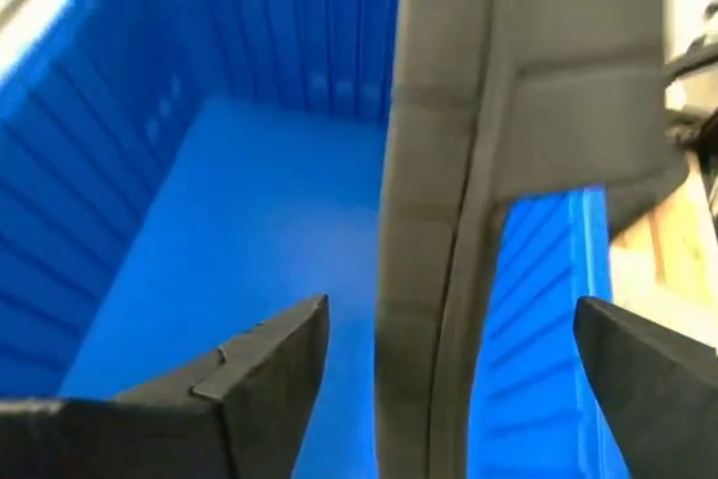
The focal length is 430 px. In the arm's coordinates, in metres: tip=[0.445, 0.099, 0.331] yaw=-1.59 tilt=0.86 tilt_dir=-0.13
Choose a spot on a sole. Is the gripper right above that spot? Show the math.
Sole: pixel (434, 266)
Spot straight below the gripper: (462, 318)
Offset right in the image: about -0.010 m
Offset up in the image: about 0.005 m
Image right, in the arm's axes = (cos(yaw), sin(yaw)) = (cos(-1.59), sin(-1.59)) = (-0.019, -1.000)
Image up, in the arm's axes = (-sin(yaw), cos(yaw)) = (1.000, -0.019)
Move = offset right * image right + offset up * image up = -0.010 * (-0.019, -1.000) + 0.005 * (1.000, -0.019) = (0.005, 0.010) m
Target = tip + move = (0.445, 0.099) + (0.005, 0.010) = (0.450, 0.109) m
Distance to move = sqrt(0.005^2 + 0.010^2) = 0.011 m
Lined up (within 0.02 m)? 0.011 < 0.02, so yes
